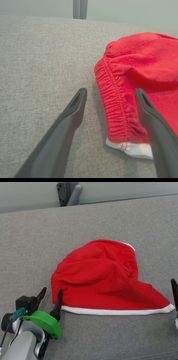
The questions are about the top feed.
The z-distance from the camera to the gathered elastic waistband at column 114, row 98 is 0.109 m.
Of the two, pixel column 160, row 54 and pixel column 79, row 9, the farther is pixel column 79, row 9.
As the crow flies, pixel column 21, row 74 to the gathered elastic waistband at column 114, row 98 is 0.120 m.
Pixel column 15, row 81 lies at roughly 0.152 m from the camera.
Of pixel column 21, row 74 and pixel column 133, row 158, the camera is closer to pixel column 133, row 158.
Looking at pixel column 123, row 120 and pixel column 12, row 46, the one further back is pixel column 12, row 46.
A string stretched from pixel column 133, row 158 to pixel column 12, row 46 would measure 0.218 m.
